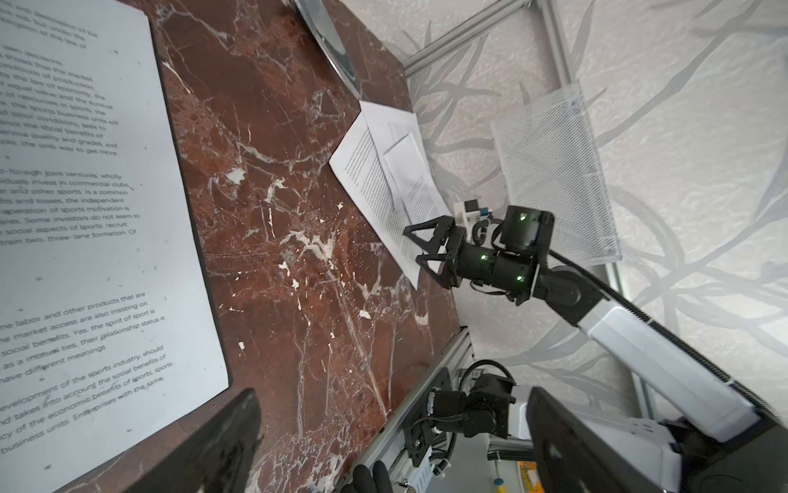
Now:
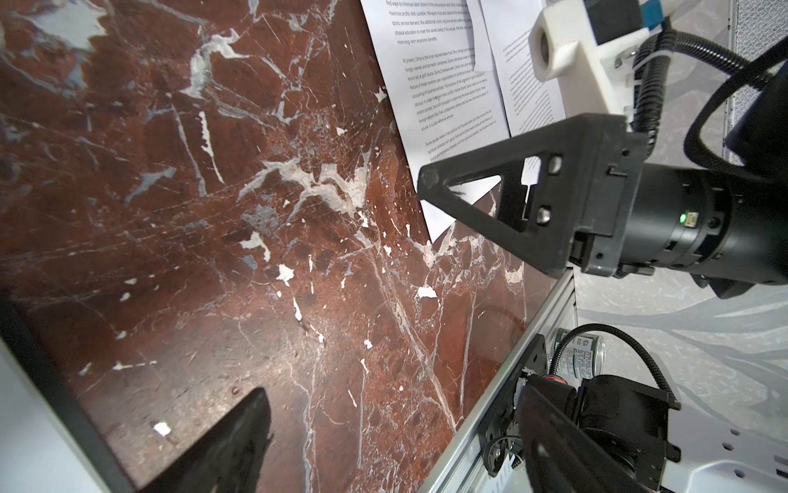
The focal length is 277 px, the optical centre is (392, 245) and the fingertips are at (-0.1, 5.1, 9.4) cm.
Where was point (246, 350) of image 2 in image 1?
[277, 318]
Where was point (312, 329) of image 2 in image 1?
[305, 317]
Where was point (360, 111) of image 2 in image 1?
[330, 212]
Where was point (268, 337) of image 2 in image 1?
[286, 314]
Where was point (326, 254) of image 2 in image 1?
[313, 279]
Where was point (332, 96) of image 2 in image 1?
[319, 205]
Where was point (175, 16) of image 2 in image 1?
[265, 172]
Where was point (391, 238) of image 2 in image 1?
[345, 278]
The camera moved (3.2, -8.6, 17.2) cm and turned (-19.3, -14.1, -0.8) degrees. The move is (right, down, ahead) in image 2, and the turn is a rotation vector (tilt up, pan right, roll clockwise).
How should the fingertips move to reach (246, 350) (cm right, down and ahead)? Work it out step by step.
In image 1: (277, 318)
Lens distortion: small
Corrected for the turn = (277, 318) rotated by (19.3, 14.1, 0.8) degrees = (353, 220)
Disparity in y = 220 - 350 = -130 px
Pixels from centre = 220 - 245 = -25 px
Depth = (focal length · move down - pixels from centre · move ahead) / disparity = (277 · (-8.6) - (-25) · 17.2) / (-130) = (-2382.2 - (-430)) / (-130) = -1952.2 / (-130) = 15.0 cm
Right of the camera ≈ -7.9 cm
Down from the camera ≈ 5.3 cm
From the fingertips = (right, down, depth) - fingertips = (-7.9, 5.3, 15.0) - (-0.1, 5.1, 9.4) = (-7.8, 0.2, 5.6) cm
Would the fingertips close on that exact spot? no
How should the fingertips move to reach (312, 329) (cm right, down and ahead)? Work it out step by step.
In image 1: (305, 317)
Lens distortion: small
Corrected for the turn = (305, 317) rotated by (19.3, 14.1, 0.8) degrees = (377, 220)
Disparity in y = 220 - 329 = -109 px
Pixels from centre = 220 - 245 = -25 px
Depth = (focal length · move down - pixels from centre · move ahead) / disparity = (277 · (-8.6) - (-25) · 17.2) / (-109) = (-2382.2 - (-430)) / (-109) = -1952.2 / (-109) = 17.9 cm
Right of the camera ≈ -5.2 cm
Down from the camera ≈ 5.1 cm
From the fingertips = (right, down, depth) - fingertips = (-5.2, 5.1, 17.9) - (-0.1, 5.1, 9.4) = (-5.1, 0.0, 8.5) cm
Would the fingertips close on that exact spot? no
